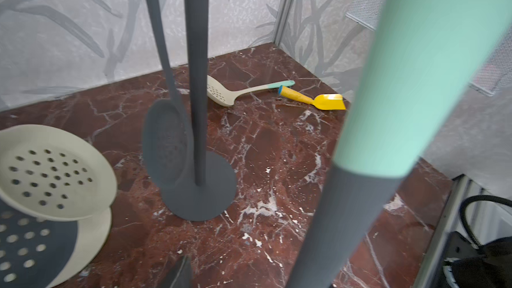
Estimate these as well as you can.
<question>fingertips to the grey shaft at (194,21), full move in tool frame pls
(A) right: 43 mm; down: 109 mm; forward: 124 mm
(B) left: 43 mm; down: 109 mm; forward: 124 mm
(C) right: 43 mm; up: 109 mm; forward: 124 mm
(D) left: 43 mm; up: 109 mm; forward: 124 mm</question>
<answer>D</answer>
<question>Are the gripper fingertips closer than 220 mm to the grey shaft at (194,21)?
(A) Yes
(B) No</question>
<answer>A</answer>
